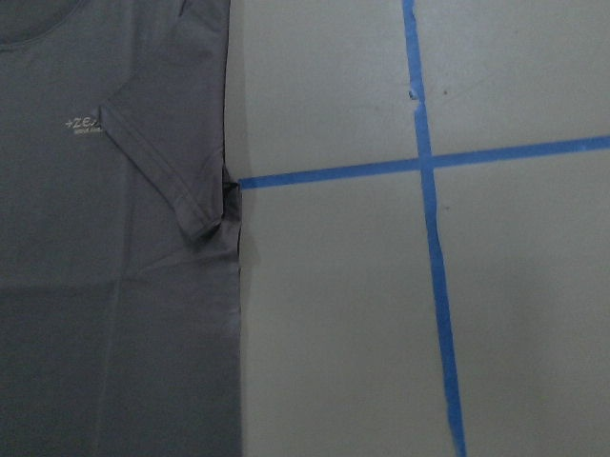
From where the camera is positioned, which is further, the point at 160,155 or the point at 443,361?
the point at 160,155

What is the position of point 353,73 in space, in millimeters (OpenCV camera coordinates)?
(39, -129, 371)

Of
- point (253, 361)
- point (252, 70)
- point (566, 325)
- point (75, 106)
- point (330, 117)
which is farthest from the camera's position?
point (75, 106)

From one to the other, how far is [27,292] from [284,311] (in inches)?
9.33

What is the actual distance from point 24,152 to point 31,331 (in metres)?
0.172

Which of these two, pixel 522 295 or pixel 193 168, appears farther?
pixel 193 168

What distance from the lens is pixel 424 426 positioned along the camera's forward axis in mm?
307

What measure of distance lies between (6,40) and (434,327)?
19.99 inches

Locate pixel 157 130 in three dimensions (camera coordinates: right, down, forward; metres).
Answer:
(-0.134, -0.087, 0.399)

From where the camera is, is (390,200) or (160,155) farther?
(160,155)

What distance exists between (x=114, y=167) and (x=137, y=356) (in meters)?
0.170

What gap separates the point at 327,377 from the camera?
0.327 meters

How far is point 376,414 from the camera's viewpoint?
0.315m

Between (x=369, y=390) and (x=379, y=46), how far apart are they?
27.7cm

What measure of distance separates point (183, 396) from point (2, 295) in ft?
0.652

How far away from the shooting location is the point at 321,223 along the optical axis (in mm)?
351

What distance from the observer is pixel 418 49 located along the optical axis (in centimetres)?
36.3

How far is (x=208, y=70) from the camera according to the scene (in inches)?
15.78

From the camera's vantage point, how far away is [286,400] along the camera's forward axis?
12.99 inches

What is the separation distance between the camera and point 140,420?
348 mm

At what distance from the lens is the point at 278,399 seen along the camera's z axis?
0.331 m

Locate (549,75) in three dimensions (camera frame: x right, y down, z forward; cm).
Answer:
(18.6, -11.6, 33.7)

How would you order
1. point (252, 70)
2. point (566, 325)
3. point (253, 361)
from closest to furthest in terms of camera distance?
point (566, 325) < point (253, 361) < point (252, 70)
